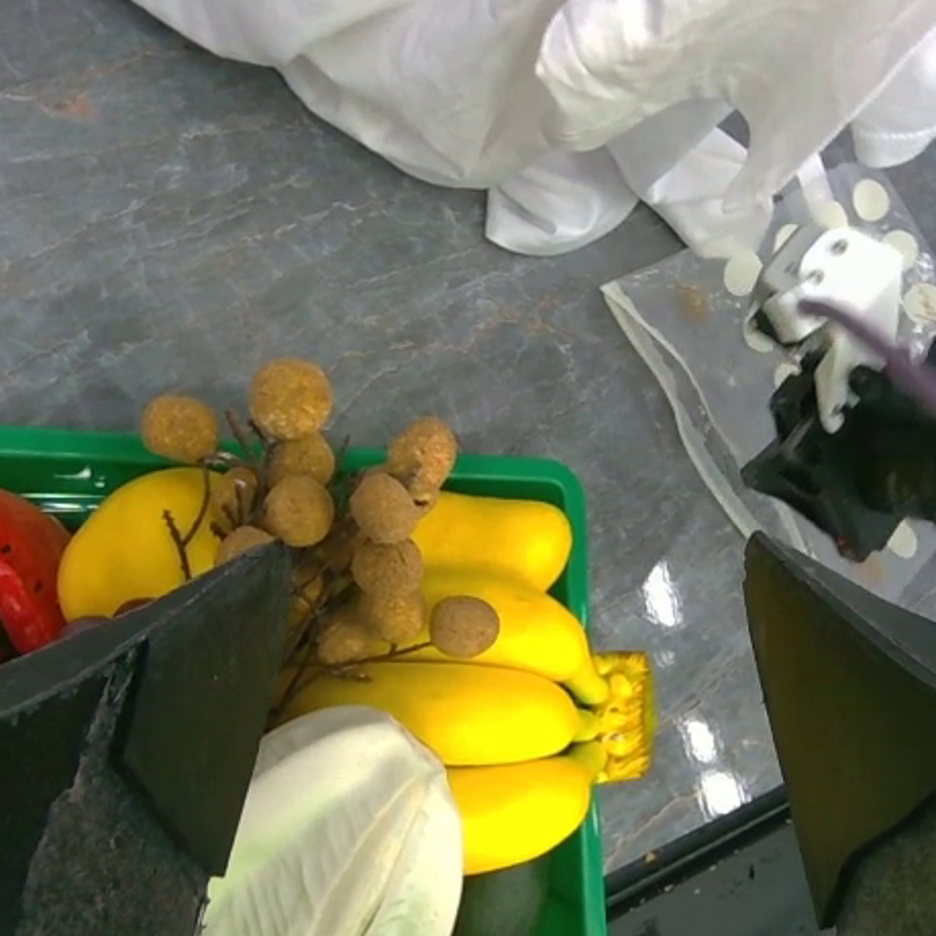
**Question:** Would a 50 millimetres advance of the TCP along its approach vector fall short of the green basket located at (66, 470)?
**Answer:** yes

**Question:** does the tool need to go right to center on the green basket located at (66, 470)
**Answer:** no

